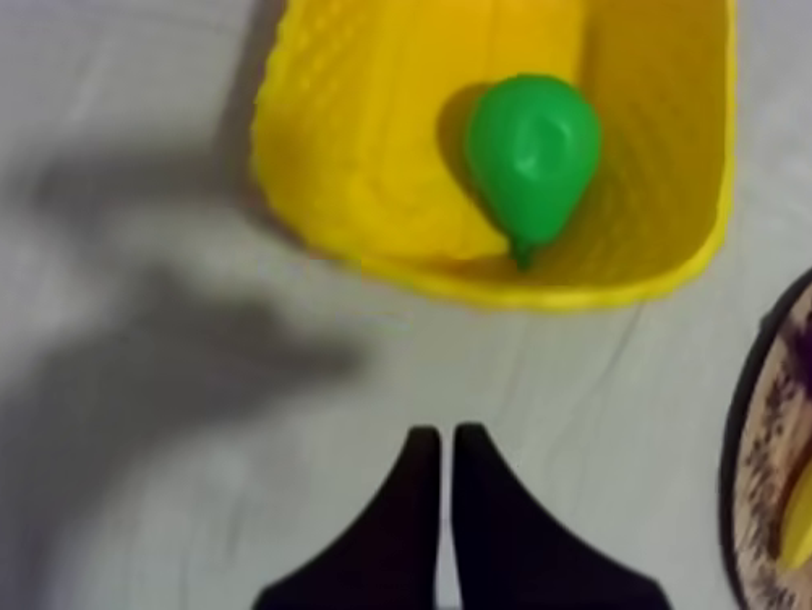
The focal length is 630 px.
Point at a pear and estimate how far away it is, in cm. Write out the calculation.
Pixel: (532, 151)
Opposite edges: (491, 86), (572, 214)
Size in pixels = √((572 - 491)² + (214 - 86)²) = 151 px
True size ≈ 7.8 cm
Depth = focal length · true size / size in pixels = 630 · 7.8 / 151 = 32.5 cm
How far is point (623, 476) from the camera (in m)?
0.343
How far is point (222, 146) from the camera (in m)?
0.327
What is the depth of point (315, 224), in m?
0.218
